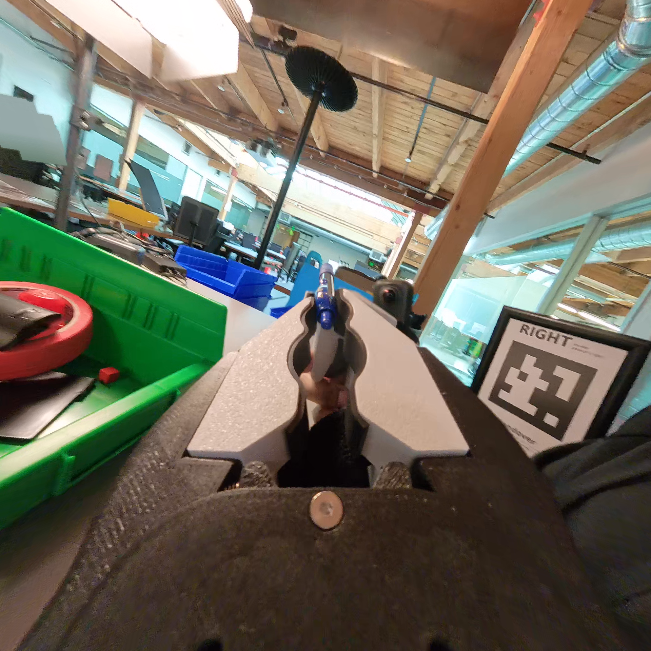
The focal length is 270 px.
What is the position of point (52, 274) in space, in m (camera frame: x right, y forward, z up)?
(-0.266, 0.266, 0.050)

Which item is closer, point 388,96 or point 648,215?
point 648,215

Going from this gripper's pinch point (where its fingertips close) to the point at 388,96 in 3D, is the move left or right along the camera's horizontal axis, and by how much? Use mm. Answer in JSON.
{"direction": "right", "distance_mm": 831}

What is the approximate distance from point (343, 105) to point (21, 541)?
1936mm

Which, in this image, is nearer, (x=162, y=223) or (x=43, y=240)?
(x=43, y=240)

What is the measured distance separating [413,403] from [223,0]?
62.8 centimetres

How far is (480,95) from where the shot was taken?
296.3 centimetres

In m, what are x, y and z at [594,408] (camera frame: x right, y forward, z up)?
(0.480, 0.487, -0.148)

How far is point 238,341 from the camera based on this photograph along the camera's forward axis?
18.19 inches

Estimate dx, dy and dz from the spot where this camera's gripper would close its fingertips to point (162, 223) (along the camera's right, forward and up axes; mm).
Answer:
(-1563, 2462, 962)

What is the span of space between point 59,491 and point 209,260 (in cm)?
90.3

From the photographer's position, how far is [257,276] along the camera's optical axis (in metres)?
0.862

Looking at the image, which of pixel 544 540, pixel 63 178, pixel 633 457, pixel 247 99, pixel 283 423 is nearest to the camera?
pixel 544 540

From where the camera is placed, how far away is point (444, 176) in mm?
4567

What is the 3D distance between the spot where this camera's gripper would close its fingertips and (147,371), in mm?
214

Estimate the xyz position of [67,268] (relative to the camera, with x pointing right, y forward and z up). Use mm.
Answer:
(-249, 264, 55)

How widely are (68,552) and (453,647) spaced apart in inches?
7.24

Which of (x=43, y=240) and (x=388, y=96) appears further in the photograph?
(x=388, y=96)

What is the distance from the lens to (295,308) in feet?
0.390

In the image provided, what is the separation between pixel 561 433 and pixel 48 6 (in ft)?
26.072

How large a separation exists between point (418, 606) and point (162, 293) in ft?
0.932

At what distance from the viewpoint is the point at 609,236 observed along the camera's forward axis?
267.3 centimetres

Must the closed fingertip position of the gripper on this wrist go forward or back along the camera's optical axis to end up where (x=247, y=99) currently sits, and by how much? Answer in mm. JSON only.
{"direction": "forward", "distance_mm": 4481}

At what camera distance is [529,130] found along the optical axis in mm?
2239

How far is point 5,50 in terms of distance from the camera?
14.339ft

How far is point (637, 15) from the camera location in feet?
4.065

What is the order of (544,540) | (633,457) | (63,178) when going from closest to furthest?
(544,540)
(633,457)
(63,178)
